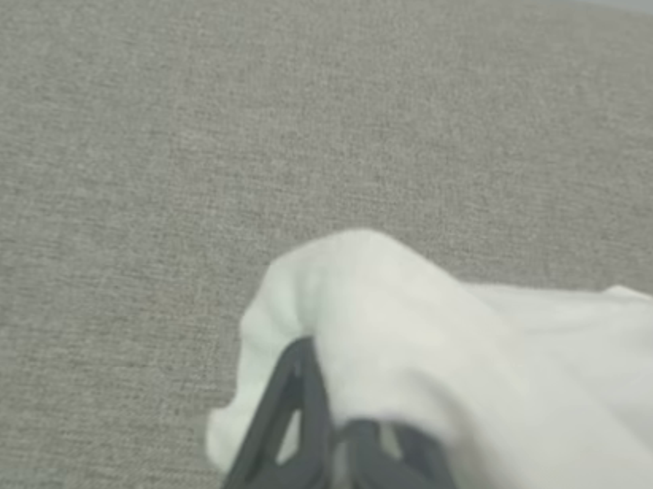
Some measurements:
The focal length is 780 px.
Input: What's the depth to the point at (189, 340) (cm)?
Output: ~20.0 centimeters
Input: Depth to the point at (553, 8), please. I need it in cm.
Output: ~40.3 centimeters
Input: Tell me how far it is between the point at (189, 340) and the point at (8, 161). I need it in cm.
Output: ~8.9 centimeters
Input: Tell me if the point at (8, 161) is beyond 10 centimeters from the camera.
Output: yes
Input: In the actual world, the point at (282, 8) is how far from the point at (628, 143) (cm)?
Output: ~15.9 centimeters
